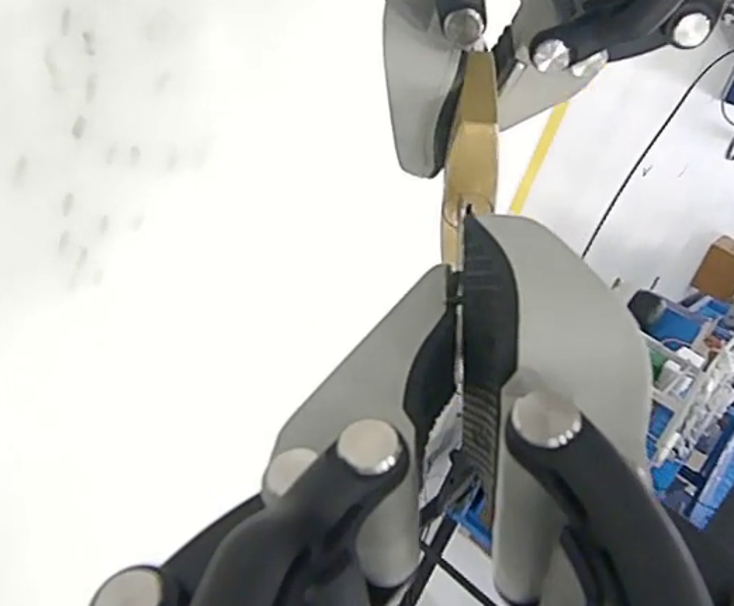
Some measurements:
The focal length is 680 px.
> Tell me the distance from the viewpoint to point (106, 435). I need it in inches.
13.0
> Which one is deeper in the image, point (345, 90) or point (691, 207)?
point (691, 207)
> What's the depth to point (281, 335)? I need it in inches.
15.4
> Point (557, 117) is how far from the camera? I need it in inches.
81.0
